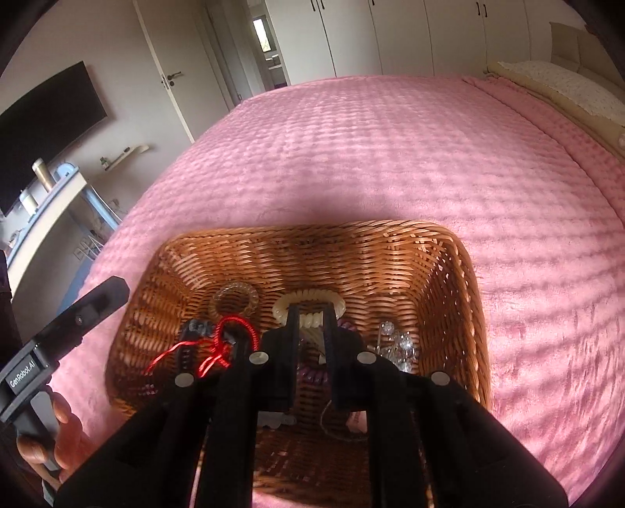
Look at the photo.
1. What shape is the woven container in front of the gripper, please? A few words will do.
Rectangular with rounded corners
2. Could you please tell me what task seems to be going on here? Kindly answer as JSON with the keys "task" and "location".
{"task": "reaching with a gripper for small accessories in a wicker basket", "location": "on a bed"}
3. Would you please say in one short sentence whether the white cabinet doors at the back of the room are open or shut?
The white cabinet doors are shut.
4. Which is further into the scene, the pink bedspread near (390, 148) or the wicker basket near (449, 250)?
the pink bedspread
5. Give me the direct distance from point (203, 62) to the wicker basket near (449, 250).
280.8 cm
